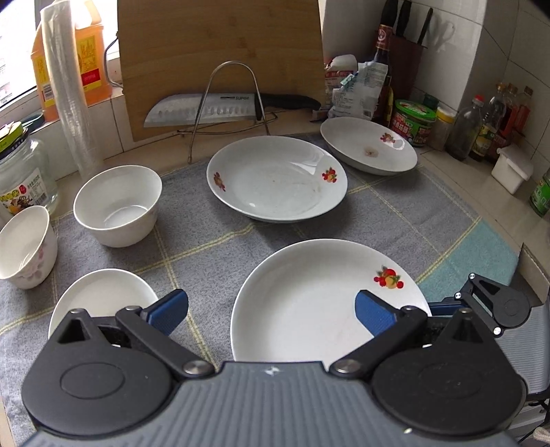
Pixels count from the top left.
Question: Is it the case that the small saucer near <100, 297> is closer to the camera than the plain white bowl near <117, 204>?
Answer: Yes

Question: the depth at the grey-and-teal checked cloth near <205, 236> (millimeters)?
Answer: 282 mm, roughly.

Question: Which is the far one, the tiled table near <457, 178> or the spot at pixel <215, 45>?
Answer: The tiled table near <457, 178>, by depth.

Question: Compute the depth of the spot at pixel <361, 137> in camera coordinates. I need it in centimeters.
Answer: Around 45.8 cm.

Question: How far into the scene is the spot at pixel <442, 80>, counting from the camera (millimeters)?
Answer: Its depth is about 444 mm.

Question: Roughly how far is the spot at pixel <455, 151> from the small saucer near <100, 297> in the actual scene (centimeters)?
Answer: That's roughly 71.1 cm.

